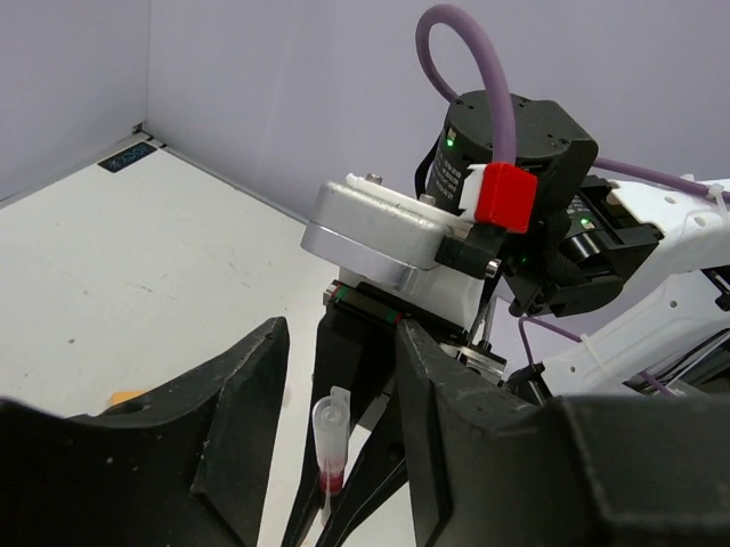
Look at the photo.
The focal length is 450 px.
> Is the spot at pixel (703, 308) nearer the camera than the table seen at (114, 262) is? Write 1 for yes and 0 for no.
1
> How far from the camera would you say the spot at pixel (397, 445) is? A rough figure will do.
7 in
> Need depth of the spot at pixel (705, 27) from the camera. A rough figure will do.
20 in
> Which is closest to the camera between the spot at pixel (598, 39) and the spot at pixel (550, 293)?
the spot at pixel (550, 293)
